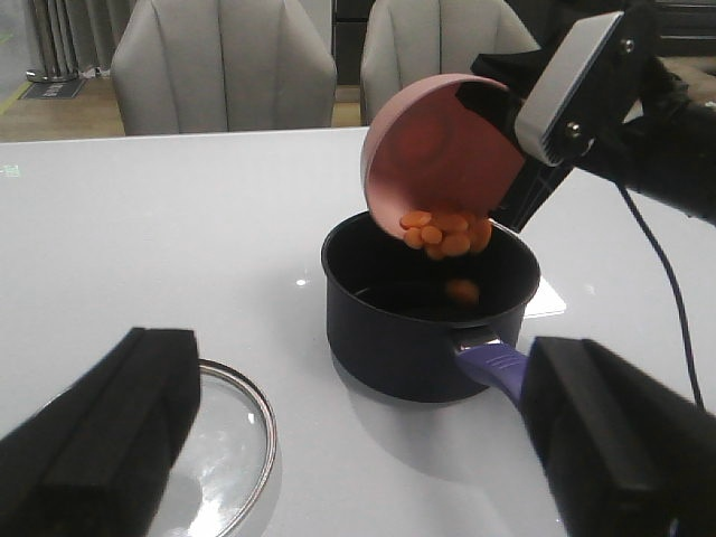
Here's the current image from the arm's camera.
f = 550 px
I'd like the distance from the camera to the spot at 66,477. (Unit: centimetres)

Estimated at 6.6 cm.

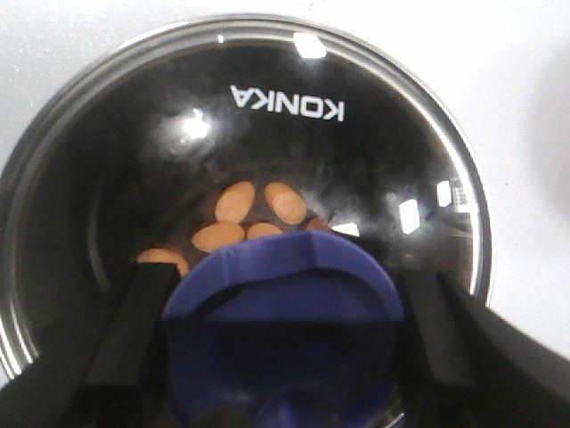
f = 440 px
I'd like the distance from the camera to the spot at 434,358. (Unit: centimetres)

Estimated at 7.5 cm.

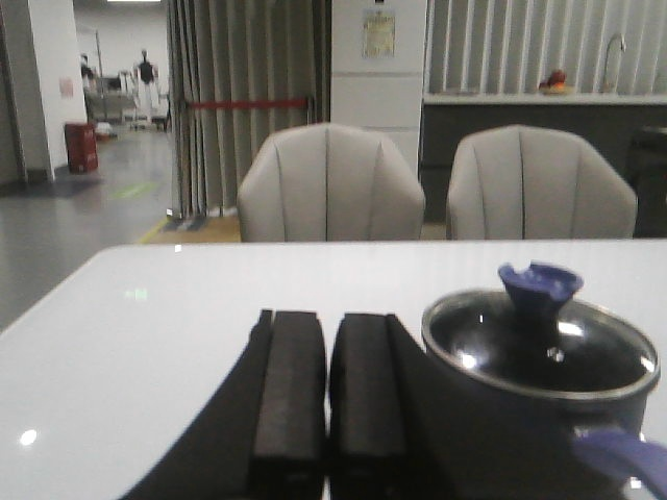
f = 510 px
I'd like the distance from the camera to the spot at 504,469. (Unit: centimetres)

Estimated at 6.6 cm.

